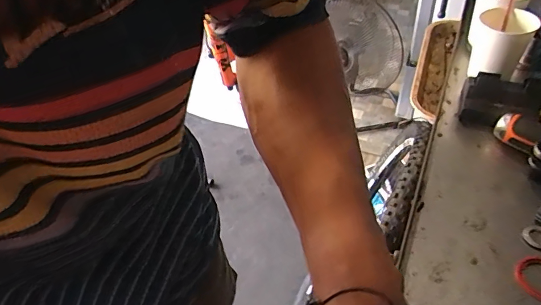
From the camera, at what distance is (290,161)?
25.6 cm

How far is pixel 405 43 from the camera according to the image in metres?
1.778

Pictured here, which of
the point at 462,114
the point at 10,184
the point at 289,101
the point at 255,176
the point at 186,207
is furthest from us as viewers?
the point at 255,176

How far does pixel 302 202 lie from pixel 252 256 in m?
1.227

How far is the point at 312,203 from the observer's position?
231 millimetres

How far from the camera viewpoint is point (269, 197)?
157.0cm

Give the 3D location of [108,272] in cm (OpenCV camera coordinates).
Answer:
(-15.1, 11.2, 37.0)

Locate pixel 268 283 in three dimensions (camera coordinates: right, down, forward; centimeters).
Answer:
(-0.8, 43.6, 134.3)

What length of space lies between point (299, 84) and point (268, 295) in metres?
1.159

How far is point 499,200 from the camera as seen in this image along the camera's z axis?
0.433 m

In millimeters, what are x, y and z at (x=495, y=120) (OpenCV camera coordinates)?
(274, -39, 497)

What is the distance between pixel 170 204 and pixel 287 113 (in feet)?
0.684

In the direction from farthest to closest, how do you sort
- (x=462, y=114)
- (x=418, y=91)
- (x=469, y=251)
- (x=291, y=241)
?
(x=291, y=241) > (x=418, y=91) > (x=462, y=114) > (x=469, y=251)

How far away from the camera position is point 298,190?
247 mm

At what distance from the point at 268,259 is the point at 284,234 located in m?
0.103

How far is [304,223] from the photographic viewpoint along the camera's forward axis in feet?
0.776

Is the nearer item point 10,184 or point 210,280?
point 10,184

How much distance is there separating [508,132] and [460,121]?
0.217ft

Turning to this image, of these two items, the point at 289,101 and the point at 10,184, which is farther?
the point at 289,101

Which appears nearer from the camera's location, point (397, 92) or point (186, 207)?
point (186, 207)

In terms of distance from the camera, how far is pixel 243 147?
6.032 ft

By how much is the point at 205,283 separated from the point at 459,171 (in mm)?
349

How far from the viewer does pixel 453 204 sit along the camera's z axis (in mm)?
436
